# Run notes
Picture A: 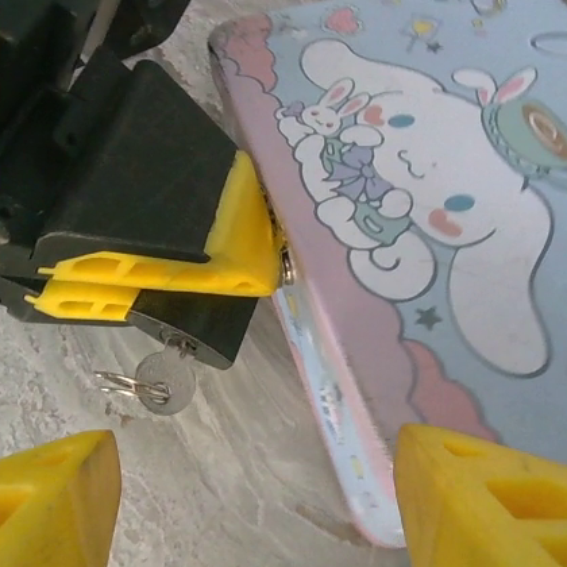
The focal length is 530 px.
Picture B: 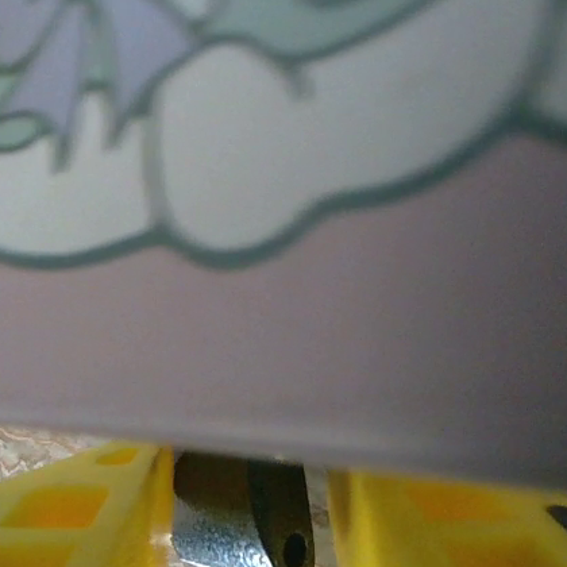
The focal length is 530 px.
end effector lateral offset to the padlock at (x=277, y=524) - 0.3 cm right
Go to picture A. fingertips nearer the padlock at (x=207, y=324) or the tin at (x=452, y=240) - the padlock
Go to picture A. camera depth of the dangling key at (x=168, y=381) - 13.8 cm
